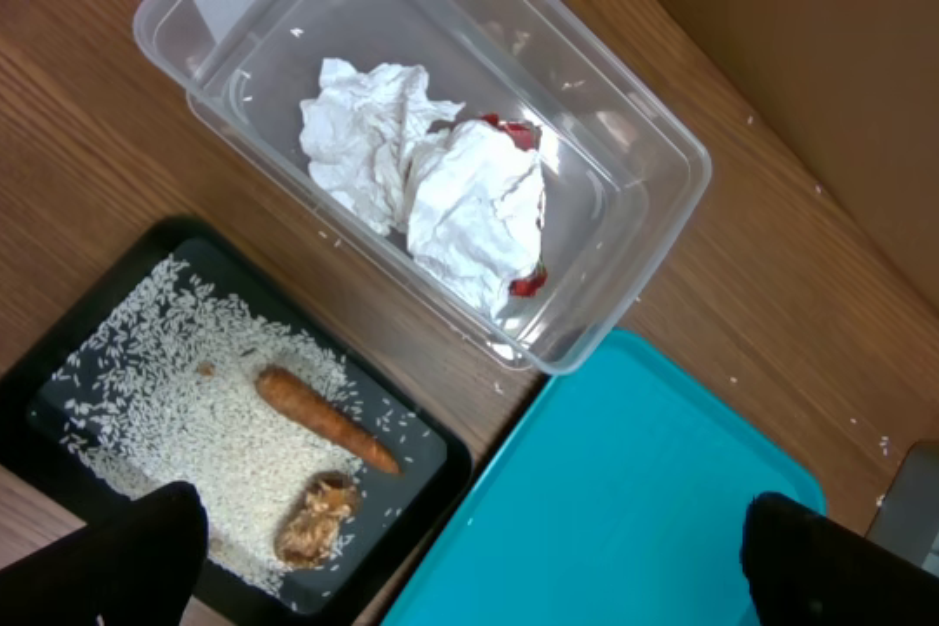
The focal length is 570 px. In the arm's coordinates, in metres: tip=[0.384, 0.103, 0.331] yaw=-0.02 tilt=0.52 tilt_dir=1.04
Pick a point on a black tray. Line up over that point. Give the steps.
Black tray: pixel (16, 416)
Going straight down, the gripper lands at: (352, 356)
Gap right in the image ≈ -0.213 m
Gap up in the image ≈ -0.037 m
Image right, in the arm's axes = (cos(yaw), sin(yaw)) = (cos(-0.02), sin(-0.02)) = (1.000, -0.020)
Image up, in the arm's axes = (-sin(yaw), cos(yaw)) = (0.020, 1.000)
Move = gap right × image right + gap up × image up = -0.213 × (1.000, -0.020) + (-0.037) × (0.020, 1.000) = (-0.214, -0.033) m
Target = tip + move = (0.384, 0.103) + (-0.214, -0.033) = (0.170, 0.070) m
Distance to move = √((-0.214)² + (-0.033)²) = 0.217 m
Lined up to begin with (within 0.02 m)? 0.217 ≥ 0.02, so no
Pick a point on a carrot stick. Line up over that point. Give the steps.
Carrot stick: pixel (287, 393)
Going straight down, the gripper lands at: (352, 356)
Gap right in the image ≈ -0.045 m
Gap up in the image ≈ -0.023 m
Image right, in the arm's axes = (cos(yaw), sin(yaw)) = (cos(-0.02), sin(-0.02)) = (1.000, -0.020)
Image up, in the arm's axes = (-sin(yaw), cos(yaw)) = (0.020, 1.000)
Move = gap right × image right + gap up × image up = -0.045 × (1.000, -0.020) + (-0.023) × (0.020, 1.000) = (-0.045, -0.022) m
Target = tip + move = (0.384, 0.103) + (-0.045, -0.022) = (0.339, 0.081) m
Distance to move = √((-0.045)² + (-0.022)²) = 0.050 m
Lined up to begin with (within 0.02 m)? 0.050 ≥ 0.02, so no
